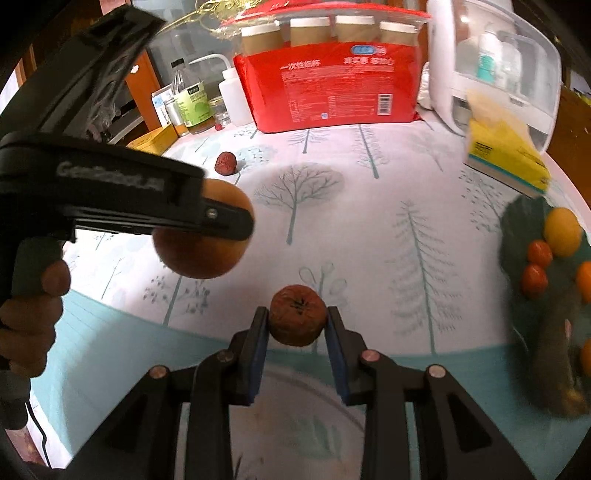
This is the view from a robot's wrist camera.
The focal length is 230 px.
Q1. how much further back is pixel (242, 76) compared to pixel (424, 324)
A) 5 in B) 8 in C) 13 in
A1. A) 5 in

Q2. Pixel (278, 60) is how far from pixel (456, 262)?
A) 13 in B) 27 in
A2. A) 13 in

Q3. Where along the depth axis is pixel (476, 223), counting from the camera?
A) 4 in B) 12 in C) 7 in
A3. C) 7 in

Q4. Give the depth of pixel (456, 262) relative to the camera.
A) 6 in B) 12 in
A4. A) 6 in

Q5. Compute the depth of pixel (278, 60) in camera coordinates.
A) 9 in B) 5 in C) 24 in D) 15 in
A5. A) 9 in

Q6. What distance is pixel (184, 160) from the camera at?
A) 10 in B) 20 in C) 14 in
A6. C) 14 in

